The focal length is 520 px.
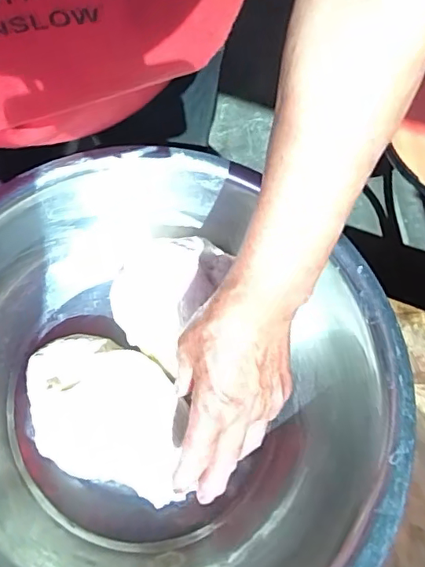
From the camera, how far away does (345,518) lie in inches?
15.43

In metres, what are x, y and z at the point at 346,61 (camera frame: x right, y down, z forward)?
(0.069, -0.117, 0.271)

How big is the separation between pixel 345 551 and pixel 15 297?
338mm

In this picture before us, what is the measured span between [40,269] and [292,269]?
288 millimetres

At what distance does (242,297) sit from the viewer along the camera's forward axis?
1.096ft

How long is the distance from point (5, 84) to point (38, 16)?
4.1cm

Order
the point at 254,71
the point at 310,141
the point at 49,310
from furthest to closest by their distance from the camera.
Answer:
the point at 254,71 > the point at 49,310 > the point at 310,141

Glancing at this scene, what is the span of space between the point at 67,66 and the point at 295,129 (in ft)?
0.434

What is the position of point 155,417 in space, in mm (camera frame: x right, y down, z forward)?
(-50, 106, 450)

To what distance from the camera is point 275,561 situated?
16.09 inches

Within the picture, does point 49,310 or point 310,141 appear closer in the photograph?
point 310,141

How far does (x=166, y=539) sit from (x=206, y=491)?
0.303ft

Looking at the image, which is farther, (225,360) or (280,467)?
(280,467)

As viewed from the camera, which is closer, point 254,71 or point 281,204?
point 281,204

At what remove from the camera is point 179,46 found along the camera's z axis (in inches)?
8.73

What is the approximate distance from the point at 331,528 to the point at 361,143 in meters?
0.262

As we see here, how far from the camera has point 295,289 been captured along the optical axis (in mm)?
335

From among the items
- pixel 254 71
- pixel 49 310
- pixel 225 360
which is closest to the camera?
pixel 225 360

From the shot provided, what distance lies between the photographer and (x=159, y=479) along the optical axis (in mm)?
434

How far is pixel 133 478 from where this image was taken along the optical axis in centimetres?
43.3

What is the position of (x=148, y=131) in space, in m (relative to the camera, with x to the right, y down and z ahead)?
(-0.076, -0.181, 0.594)

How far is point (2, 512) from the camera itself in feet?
1.385

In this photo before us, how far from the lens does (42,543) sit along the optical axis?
427mm
